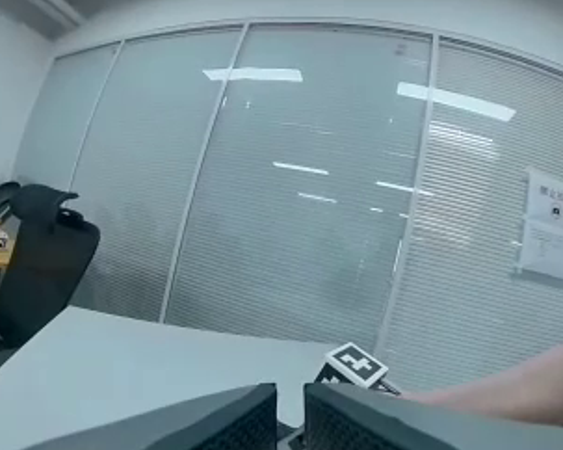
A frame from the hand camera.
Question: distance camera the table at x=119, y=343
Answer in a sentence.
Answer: Seen from the camera, the table at x=119, y=343 lies at a depth of 61.9 centimeters.

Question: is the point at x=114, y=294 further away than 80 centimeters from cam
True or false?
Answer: true

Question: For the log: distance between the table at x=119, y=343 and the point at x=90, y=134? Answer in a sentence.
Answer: From the table at x=119, y=343 to the point at x=90, y=134 it is 175.9 centimeters.

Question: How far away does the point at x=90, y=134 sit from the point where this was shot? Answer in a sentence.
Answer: The estimated depth of the point at x=90, y=134 from the camera is 175.6 centimeters.

